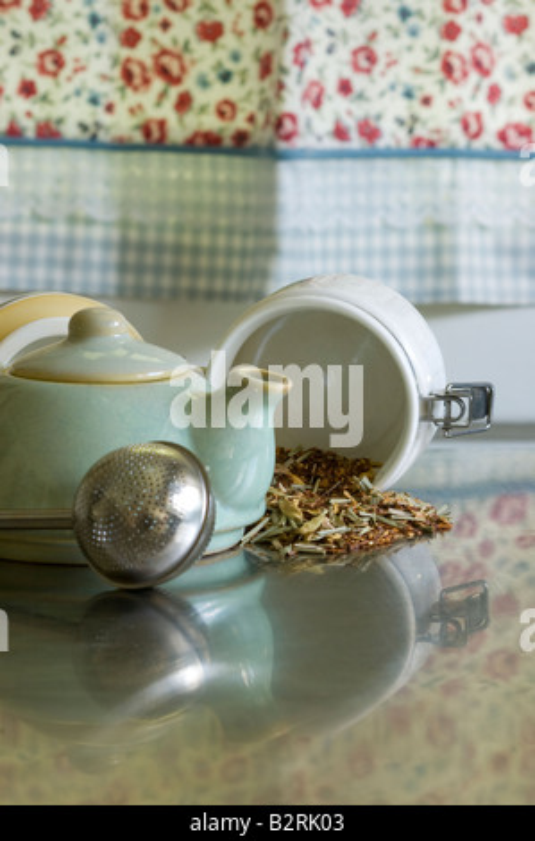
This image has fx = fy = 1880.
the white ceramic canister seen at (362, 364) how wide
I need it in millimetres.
81
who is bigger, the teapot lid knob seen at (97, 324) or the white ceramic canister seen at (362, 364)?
white ceramic canister
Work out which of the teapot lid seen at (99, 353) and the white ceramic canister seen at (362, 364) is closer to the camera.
teapot lid
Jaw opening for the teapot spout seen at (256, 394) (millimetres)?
23
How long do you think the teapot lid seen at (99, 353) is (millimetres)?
67
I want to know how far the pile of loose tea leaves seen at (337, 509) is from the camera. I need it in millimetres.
789
